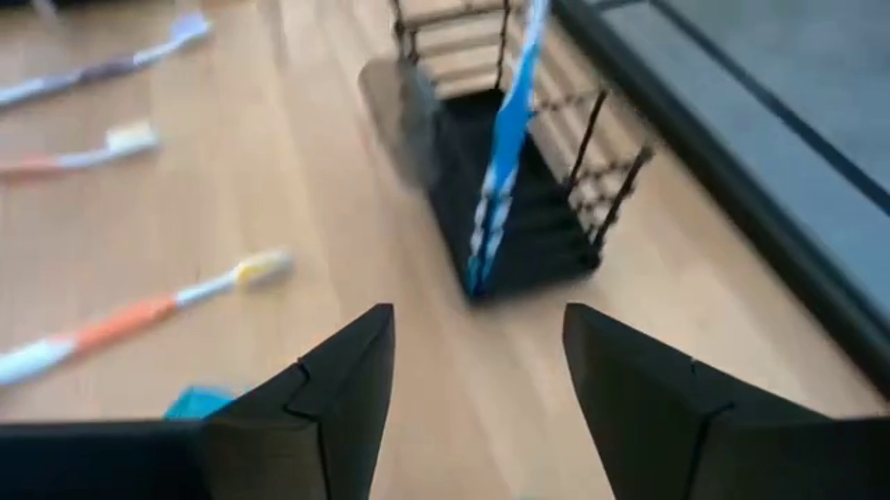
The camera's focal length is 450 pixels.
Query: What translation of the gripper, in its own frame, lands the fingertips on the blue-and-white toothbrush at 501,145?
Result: Right by 13 millimetres, then up by 30 millimetres, then forward by 91 millimetres.
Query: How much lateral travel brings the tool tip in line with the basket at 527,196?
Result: Right by 40 millimetres.
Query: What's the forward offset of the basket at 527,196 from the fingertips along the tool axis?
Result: 170 millimetres.
